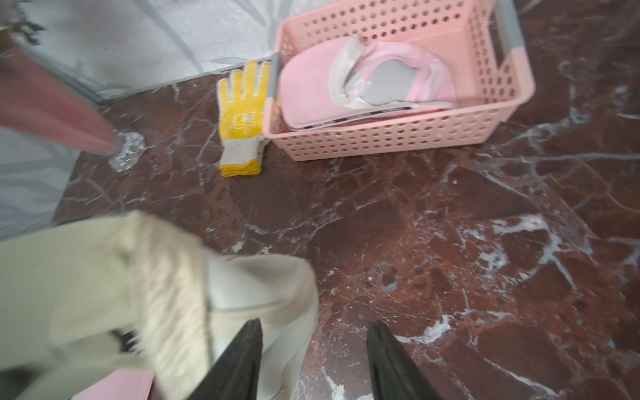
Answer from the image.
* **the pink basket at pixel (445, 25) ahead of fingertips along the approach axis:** 362mm
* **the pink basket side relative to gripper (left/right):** right
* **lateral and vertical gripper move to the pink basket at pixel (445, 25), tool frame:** 202mm right; 159mm up
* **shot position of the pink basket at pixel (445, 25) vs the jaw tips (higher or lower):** higher
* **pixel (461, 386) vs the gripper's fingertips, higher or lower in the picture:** lower
